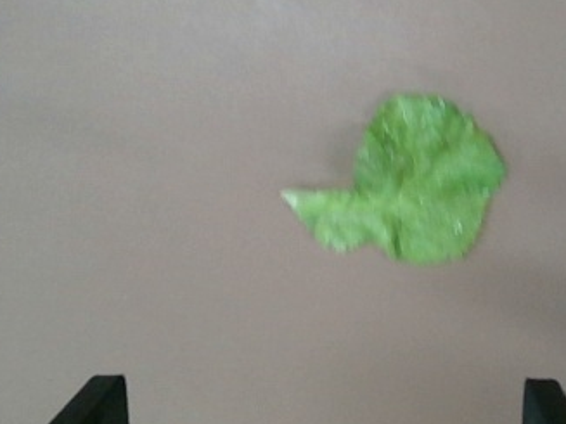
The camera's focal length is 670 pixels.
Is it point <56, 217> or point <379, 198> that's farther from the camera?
point <56, 217>

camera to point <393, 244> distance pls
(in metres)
about 0.52 m

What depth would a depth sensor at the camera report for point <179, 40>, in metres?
about 0.54 m

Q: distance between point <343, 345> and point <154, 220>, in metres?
about 0.19 m

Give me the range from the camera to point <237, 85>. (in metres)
about 0.54 m

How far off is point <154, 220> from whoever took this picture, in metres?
about 0.57 m

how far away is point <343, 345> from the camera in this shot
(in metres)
about 0.55 m

